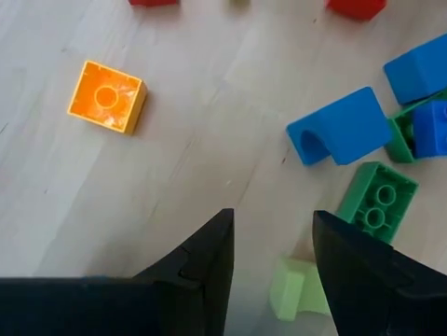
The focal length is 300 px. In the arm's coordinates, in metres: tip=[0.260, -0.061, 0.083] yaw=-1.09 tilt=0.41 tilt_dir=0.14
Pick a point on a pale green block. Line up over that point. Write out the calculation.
Pale green block: pixel (299, 287)
Where the gripper would land: (234, 205)
Gap right in the picture ≈ 0.034 m
Gap up in the picture ≈ -0.046 m
Picture right, in the arm's axes = (cos(yaw), sin(yaw)) = (cos(-1.09), sin(-1.09)) = (0.462, -0.887)
Picture up, in the arm's axes = (-sin(yaw), cos(yaw)) = (0.887, 0.462)
Move = gap right · picture right + gap up · picture up = 0.034 · (0.462, -0.887) + (-0.046) · (0.887, 0.462) = (-0.025, -0.051) m
Goal = tip + move = (0.260, -0.061) + (-0.025, -0.051) = (0.235, -0.112) m
Length of the move = √((-0.025)² + (-0.051)²) = 0.057 m
Already lined up (within 0.02 m)? 0.057 ≥ 0.02, so no
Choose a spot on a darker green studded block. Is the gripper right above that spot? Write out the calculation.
Darker green studded block: pixel (376, 195)
Where the gripper would land: (234, 205)
Gap right in the picture ≈ 0.086 m
Gap up in the picture ≈ 0.006 m
Picture right, in the arm's axes = (cos(yaw), sin(yaw)) = (cos(-1.09), sin(-1.09)) = (0.462, -0.887)
Picture up, in the arm's axes = (-sin(yaw), cos(yaw)) = (0.887, 0.462)
Move = gap right · picture right + gap up · picture up = 0.086 · (0.462, -0.887) + 0.006 · (0.887, 0.462) = (0.045, -0.074) m
Goal = tip + move = (0.260, -0.061) + (0.045, -0.074) = (0.305, -0.135) m
Length of the move = √(0.045² + (-0.074)²) = 0.087 m
Lined up (within 0.02 m)? 0.087 ≥ 0.02, so no
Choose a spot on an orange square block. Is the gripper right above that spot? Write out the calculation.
Orange square block: pixel (105, 95)
Where the gripper would land: (234, 205)
Gap right in the picture ≈ -0.076 m
Gap up in the picture ≈ 0.063 m
Picture right, in the arm's axes = (cos(yaw), sin(yaw)) = (cos(-1.09), sin(-1.09)) = (0.462, -0.887)
Picture up, in the arm's axes = (-sin(yaw), cos(yaw)) = (0.887, 0.462)
Move = gap right · picture right + gap up · picture up = -0.076 · (0.462, -0.887) + 0.063 · (0.887, 0.462) = (0.021, 0.097) m
Goal = tip + move = (0.260, -0.061) + (0.021, 0.097) = (0.281, 0.036) m
Length of the move = √(0.021² + 0.097²) = 0.099 m
Lined up (within 0.02 m)? 0.099 ≥ 0.02, so no
